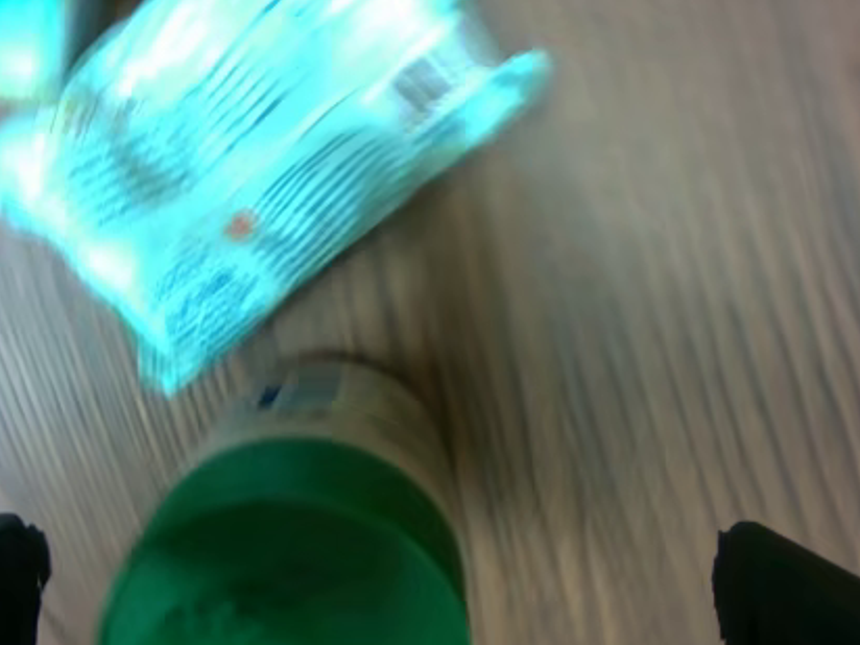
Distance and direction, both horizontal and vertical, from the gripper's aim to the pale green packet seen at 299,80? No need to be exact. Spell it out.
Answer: Left: twenty-three millimetres / up: fifty-three millimetres.
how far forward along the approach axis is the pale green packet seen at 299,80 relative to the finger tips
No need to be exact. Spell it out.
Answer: Ninety-five millimetres.
